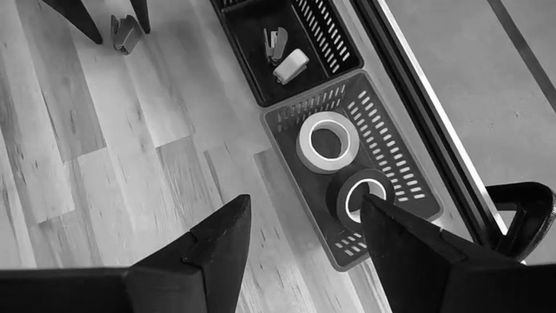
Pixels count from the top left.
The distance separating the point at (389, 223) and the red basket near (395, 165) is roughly 213 millimetres.
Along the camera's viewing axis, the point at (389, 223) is 82 millimetres out.
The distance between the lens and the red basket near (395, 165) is 278 millimetres.
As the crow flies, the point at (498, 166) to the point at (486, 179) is 94 millimetres.
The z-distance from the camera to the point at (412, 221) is 79 millimetres.
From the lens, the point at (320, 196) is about 293 millimetres away.
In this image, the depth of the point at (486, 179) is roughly 1231 millimetres.
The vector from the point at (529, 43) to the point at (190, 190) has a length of 1879 millimetres.
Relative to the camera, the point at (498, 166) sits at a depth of 1252 millimetres.
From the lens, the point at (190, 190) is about 286 millimetres away.
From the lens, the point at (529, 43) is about 1423 millimetres away.
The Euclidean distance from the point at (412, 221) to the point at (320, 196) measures 215 millimetres.
